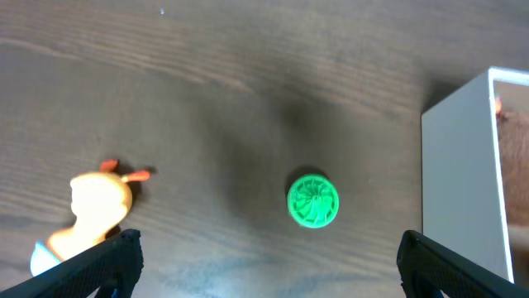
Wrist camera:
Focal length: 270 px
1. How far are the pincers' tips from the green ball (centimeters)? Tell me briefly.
The distance from the fingertips to the green ball is 17.8 cm.
